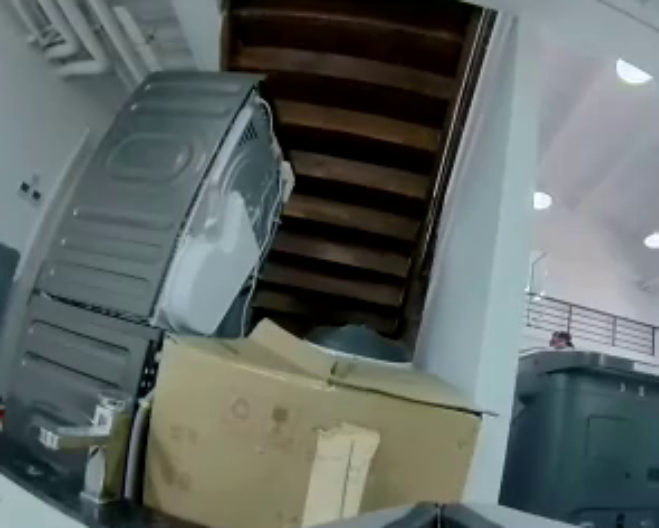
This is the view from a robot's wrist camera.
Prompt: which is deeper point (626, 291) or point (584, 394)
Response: Point (626, 291).

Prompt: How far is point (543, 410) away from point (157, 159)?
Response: 1.355 m.

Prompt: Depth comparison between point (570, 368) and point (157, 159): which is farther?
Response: Point (157, 159).

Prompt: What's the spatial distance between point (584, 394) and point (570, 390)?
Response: 0.039 m.

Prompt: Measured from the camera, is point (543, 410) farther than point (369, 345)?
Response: No.

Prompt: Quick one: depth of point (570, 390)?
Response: 0.693 m.

